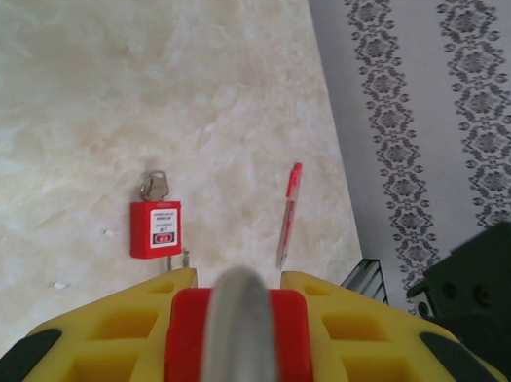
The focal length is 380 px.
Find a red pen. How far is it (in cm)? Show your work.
Location: (288, 213)
Edges: (278, 268), (297, 162)
Apparent span = √((297 − 278)² + (268 − 162)²) = 108 px
True span ≈ 14.3 cm
Distance from the camera = focal length × true span / apparent span = 380 × 14.3 / 108 = 50.3 cm
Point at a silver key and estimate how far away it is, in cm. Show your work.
Location: (154, 185)
Edges: (154, 170), (154, 200)
Apparent span = 200 − 170 = 30 px
True span ≈ 2.6 cm
Distance from the camera = focal length × true span / apparent span = 380 × 2.6 / 30 = 32.9 cm
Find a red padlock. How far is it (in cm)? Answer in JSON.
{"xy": [189, 333], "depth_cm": 5.7}
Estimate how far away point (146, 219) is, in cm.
30.3
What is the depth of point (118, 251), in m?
0.302
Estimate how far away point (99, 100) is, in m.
0.307
